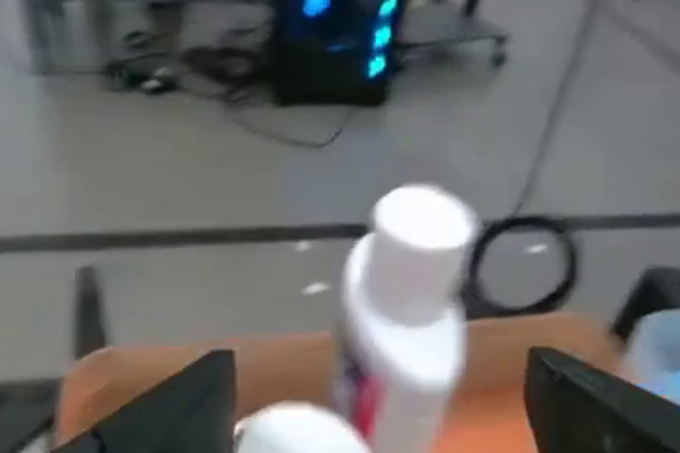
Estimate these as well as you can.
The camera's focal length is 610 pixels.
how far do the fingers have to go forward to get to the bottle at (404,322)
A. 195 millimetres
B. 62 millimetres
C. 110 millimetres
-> B. 62 millimetres
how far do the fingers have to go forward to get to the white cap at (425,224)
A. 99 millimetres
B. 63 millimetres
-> B. 63 millimetres
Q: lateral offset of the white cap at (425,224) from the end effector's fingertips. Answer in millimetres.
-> right by 18 millimetres
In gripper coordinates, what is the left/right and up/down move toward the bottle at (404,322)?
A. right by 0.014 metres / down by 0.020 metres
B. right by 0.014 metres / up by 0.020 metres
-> A. right by 0.014 metres / down by 0.020 metres
